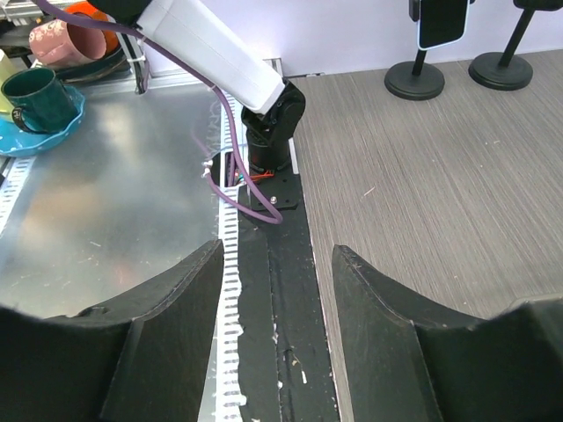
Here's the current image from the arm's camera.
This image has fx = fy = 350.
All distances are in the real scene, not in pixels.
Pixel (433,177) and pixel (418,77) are 0.243 metres apart.
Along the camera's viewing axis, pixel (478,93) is 0.643 metres out.
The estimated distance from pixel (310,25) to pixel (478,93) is 0.356 metres.
